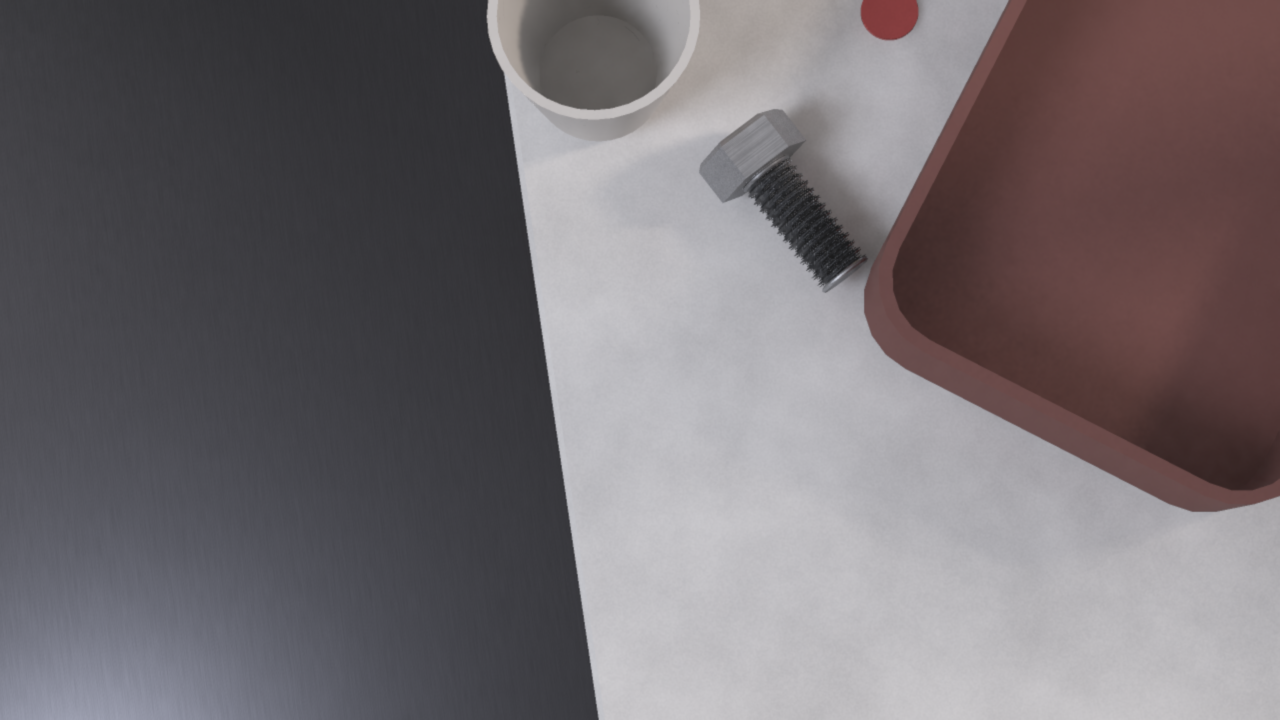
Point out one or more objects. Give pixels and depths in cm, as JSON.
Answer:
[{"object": "bolt", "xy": [781, 193], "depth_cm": 75.8}]

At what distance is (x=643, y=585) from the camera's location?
765 mm

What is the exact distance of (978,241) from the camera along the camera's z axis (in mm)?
774

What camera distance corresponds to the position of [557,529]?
159.0 centimetres

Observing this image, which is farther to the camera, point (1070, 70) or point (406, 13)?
point (406, 13)

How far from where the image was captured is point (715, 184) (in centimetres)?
76.2

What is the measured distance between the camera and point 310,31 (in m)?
1.632

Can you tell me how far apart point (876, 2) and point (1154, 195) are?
0.117 meters

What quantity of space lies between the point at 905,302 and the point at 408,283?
878 mm

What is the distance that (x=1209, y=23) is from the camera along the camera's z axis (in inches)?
30.81

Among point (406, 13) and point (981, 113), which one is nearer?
point (981, 113)

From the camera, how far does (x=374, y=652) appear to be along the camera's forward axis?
5.183 feet

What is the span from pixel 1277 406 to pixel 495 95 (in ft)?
3.085

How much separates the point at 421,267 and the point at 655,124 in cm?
84.4

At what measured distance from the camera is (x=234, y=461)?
1.595m

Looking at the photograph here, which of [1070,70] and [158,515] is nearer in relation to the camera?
[1070,70]

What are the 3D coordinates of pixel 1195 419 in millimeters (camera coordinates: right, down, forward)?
(189, 20, 766)

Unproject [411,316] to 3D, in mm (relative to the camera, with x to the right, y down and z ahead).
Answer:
(-163, -31, 1607)
